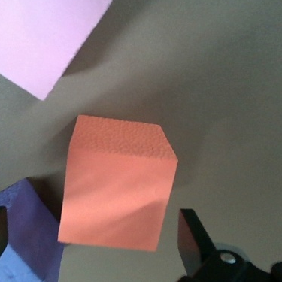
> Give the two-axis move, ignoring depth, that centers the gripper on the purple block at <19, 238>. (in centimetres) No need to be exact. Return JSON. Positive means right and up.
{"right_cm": -5, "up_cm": -2}
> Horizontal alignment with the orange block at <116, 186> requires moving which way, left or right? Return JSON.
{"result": "right"}
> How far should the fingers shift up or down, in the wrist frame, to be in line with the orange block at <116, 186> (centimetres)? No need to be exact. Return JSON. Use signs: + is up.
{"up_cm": 2}
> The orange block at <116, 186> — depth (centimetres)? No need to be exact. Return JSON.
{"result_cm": 16}
